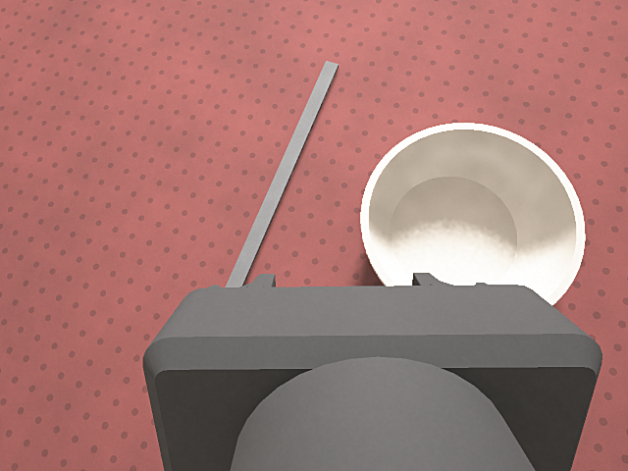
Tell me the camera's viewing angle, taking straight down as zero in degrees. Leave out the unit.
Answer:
15
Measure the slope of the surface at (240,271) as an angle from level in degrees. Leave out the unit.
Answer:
1
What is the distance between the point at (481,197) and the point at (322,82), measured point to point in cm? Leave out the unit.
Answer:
13.3
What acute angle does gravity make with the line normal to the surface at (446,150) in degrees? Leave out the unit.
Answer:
62
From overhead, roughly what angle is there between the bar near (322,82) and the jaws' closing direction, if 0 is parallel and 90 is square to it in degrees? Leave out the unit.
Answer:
68
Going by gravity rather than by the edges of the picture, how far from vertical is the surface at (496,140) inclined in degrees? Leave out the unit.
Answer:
6
